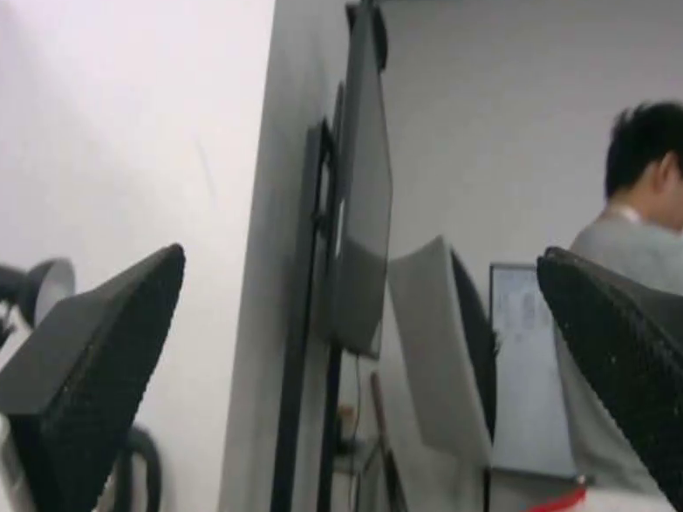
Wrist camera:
Prompt: How much farther off is pixel x=643, y=30 than pixel x=444, y=275? Reply in plain English.
Response: The depth of pixel x=643, y=30 minus the depth of pixel x=444, y=275 comes out to 1.30 m.

Prompt: From the camera, how far is pixel x=435, y=41? Reply in plain English.
Response: The range from the camera to pixel x=435, y=41 is 3.19 m.

Prompt: Checking: how far is pixel x=542, y=334 from my camera right now? Reply in plain English.
Response: From where the picture was taken, pixel x=542, y=334 is about 2.45 m away.

Prompt: Can you measure pixel x=435, y=41 to pixel x=643, y=30? Reply in plain English.
Response: Measured point to point, pixel x=435, y=41 and pixel x=643, y=30 are 1.37 m apart.

Prompt: Less than 2.4 m between the lens and pixel x=44, y=115?
Response: Yes.

Prompt: how far between pixel x=444, y=275 and pixel x=542, y=334
Reply in plain English.
Response: The distance of pixel x=444, y=275 from pixel x=542, y=334 is about 1.13 m.

